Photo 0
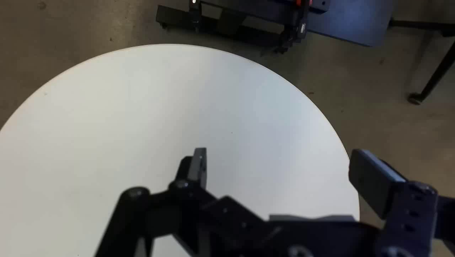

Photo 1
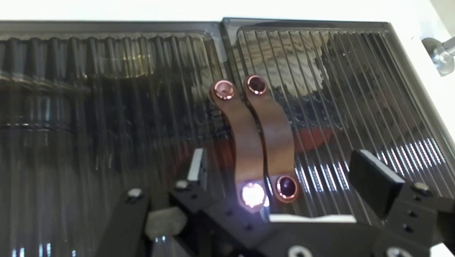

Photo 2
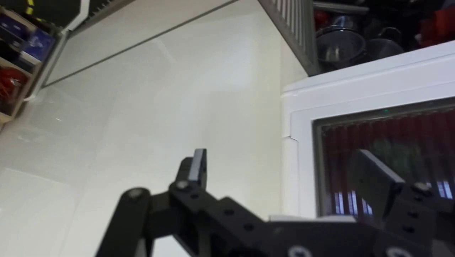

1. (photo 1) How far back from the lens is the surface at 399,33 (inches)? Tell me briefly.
Close to 10.9 in.
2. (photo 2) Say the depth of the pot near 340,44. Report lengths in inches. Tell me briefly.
Close to 19.5 in.
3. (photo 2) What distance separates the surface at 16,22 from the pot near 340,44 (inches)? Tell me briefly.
About 94.1 in, straight-line.
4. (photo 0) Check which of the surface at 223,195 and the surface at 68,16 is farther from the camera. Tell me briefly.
It's the surface at 68,16.
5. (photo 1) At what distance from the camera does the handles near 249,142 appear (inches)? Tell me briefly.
The camera is 7.0 in from the handles near 249,142.
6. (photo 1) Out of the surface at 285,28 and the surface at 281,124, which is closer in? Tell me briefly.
The surface at 281,124 is nearer.
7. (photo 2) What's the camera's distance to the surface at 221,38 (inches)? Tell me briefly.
Roughly 40.8 in from the viewpoint.
